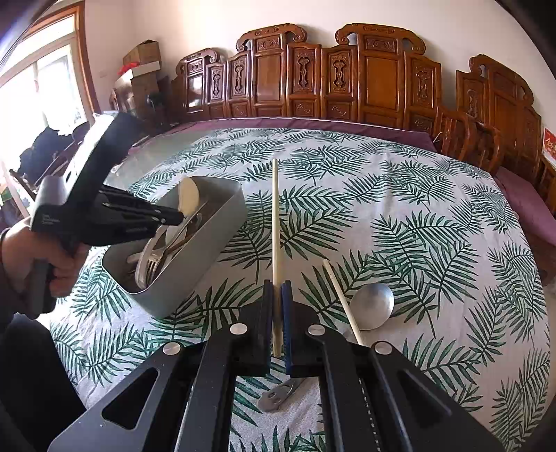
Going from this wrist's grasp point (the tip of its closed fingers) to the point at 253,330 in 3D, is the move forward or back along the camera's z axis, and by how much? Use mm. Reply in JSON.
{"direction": "back", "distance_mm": 50}

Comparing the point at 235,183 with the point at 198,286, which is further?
the point at 235,183

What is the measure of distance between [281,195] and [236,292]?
0.617 feet

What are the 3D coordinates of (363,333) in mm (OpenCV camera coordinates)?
(83, 95, 178)

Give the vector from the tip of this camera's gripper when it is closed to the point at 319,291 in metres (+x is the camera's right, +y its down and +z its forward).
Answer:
(0.044, 0.024, 0.090)

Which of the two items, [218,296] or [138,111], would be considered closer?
[218,296]

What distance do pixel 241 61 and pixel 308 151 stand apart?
4.121ft

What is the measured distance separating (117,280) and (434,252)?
0.434 metres

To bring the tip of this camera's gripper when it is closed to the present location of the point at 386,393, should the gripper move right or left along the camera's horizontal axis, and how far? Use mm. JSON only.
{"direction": "right", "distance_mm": 32}

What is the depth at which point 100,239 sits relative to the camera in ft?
0.401

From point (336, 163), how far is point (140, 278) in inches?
16.05

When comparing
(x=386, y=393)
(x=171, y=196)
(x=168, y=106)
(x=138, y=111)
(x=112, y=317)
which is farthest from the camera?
(x=168, y=106)

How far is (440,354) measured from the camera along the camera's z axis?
5.52 inches

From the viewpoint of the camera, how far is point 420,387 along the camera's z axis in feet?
0.140

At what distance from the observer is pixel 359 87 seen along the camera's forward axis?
0.923 meters

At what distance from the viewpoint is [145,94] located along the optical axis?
1.368 metres

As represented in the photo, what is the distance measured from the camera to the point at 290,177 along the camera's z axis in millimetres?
396

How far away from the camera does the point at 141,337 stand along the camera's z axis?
190 millimetres

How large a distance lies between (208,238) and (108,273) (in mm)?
138

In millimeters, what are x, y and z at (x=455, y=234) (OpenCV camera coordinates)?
(275, -1, 244)

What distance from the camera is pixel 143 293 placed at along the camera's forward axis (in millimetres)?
172

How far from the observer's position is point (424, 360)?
14.2 cm

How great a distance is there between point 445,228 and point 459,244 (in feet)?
0.118

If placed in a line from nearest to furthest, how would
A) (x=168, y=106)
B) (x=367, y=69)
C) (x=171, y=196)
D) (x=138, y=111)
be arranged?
(x=171, y=196) → (x=367, y=69) → (x=138, y=111) → (x=168, y=106)

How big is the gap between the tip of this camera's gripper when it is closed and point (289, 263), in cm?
12.2

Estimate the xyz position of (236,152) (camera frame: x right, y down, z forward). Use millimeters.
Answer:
(-106, -217, 529)

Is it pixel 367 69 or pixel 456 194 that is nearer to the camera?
pixel 456 194
